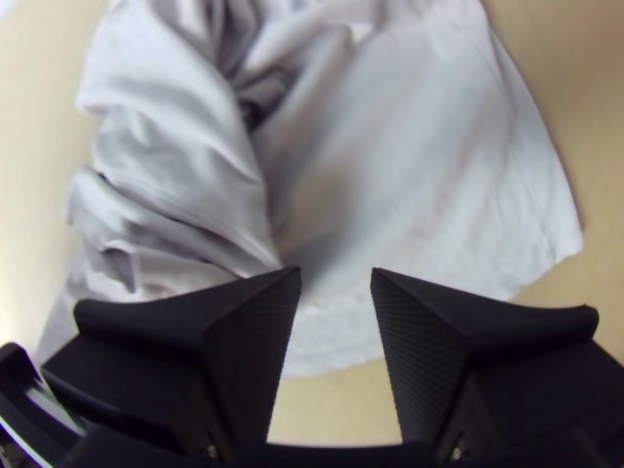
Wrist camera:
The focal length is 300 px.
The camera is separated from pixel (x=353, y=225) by 19 centimetres.
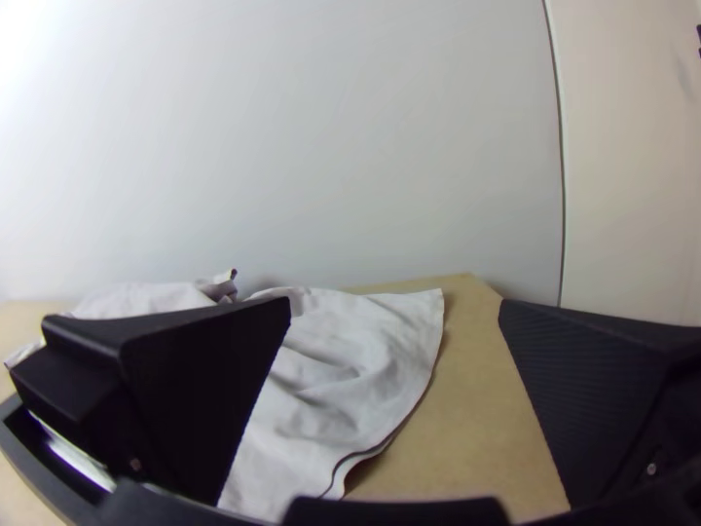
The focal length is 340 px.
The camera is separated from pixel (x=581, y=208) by 62 centimetres.
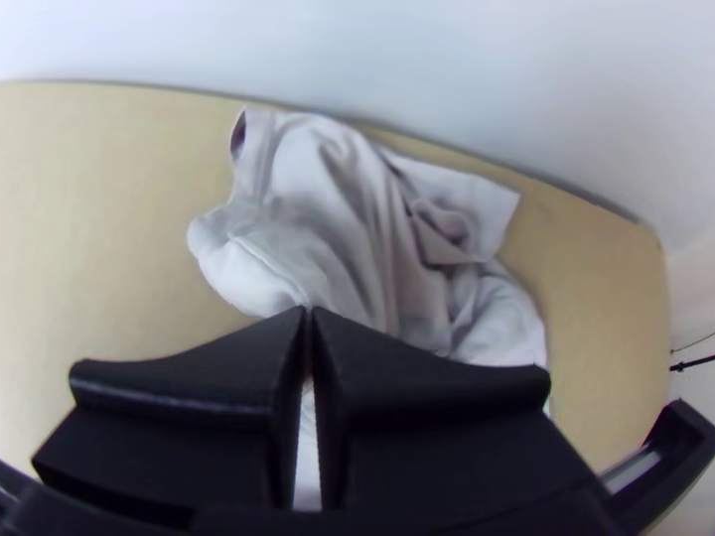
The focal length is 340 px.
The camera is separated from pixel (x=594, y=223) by 38 centimetres.
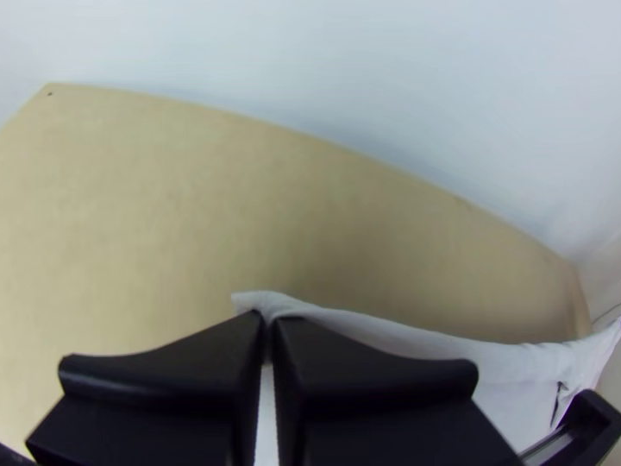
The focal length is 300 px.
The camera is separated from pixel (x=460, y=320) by 27 centimetres.
